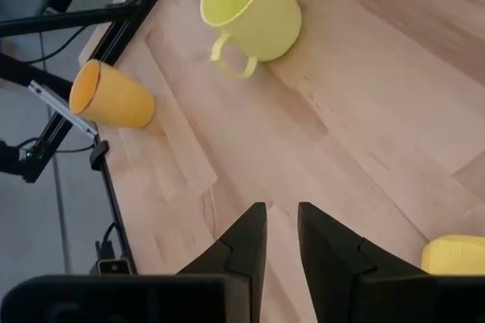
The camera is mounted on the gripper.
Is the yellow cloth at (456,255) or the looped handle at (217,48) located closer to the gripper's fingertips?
yellow cloth
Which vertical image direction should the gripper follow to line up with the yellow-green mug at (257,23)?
up
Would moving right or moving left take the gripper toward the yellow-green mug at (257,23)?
left
